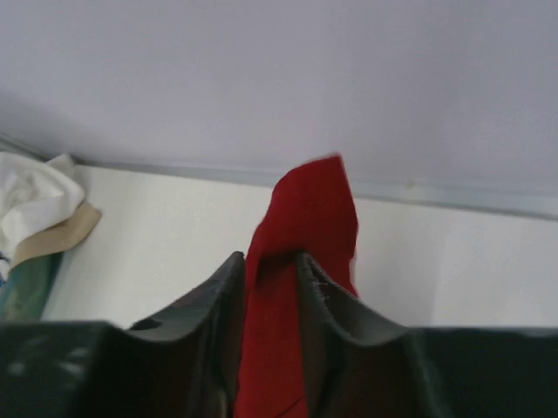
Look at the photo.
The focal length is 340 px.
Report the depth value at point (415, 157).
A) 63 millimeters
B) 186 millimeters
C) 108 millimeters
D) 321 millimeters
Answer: D
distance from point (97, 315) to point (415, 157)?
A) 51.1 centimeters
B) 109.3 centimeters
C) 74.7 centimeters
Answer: A
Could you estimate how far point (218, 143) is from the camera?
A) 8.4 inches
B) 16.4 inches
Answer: B
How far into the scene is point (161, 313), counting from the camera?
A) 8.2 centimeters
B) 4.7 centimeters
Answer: A
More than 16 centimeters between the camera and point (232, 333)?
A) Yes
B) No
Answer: B
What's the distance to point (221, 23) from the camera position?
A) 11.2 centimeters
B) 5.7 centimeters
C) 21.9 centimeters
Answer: C
